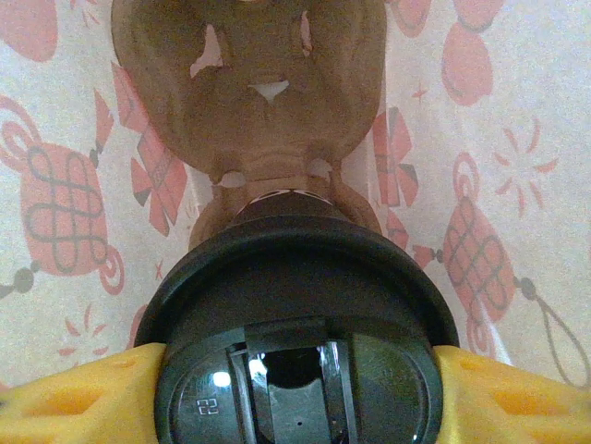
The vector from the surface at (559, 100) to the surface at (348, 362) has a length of 67 millimetres.
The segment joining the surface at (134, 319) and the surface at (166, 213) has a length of 57 millimetres.
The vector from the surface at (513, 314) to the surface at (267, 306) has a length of 68 millimetres.
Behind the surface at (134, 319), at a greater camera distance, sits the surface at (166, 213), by 41 millimetres.
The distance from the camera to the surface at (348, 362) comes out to 76 millimetres.
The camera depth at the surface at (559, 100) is 70 millimetres.
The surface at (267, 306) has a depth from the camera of 77 millimetres.
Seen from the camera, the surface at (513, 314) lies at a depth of 96 millimetres.
